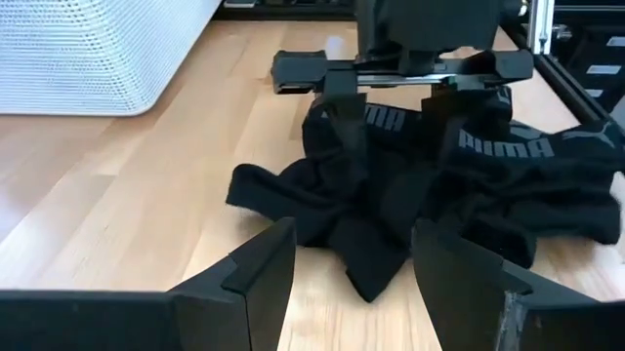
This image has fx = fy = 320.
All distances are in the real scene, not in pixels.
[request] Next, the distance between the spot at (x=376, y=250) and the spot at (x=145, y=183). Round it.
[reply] 20 centimeters
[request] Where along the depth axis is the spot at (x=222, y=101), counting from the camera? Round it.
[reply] 35 centimeters
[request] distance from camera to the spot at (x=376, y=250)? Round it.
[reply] 20 centimeters
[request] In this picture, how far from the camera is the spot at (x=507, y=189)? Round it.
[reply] 23 centimeters
